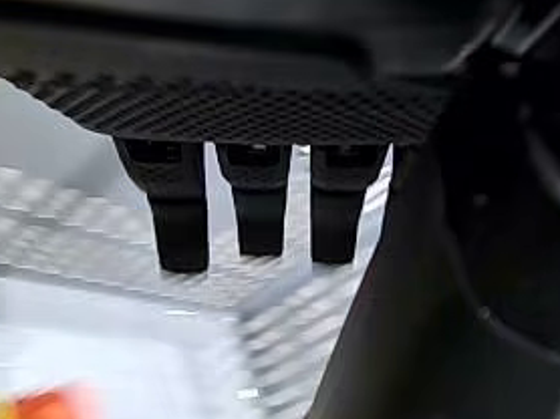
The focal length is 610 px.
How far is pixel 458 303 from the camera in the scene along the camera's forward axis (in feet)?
0.20

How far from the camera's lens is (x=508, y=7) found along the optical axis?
5.2 cm

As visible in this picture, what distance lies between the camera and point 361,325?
0.07m

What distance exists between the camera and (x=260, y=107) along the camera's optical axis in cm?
7.7

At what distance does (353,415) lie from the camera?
73 mm

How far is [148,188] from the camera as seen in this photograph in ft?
0.49

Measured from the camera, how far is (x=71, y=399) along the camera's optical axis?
0.27 meters

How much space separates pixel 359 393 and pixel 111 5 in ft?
0.16

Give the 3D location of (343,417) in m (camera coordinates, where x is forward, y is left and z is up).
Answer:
(0.075, -0.008, -0.027)

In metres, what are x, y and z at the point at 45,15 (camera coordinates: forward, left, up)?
(0.056, 0.020, 0.016)

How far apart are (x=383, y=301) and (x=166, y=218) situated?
0.10 meters

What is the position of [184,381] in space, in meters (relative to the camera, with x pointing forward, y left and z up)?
(0.385, 0.061, -0.111)

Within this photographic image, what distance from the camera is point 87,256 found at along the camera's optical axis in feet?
1.14

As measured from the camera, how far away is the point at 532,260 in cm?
5.6

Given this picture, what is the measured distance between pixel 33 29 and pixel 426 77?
0.04m
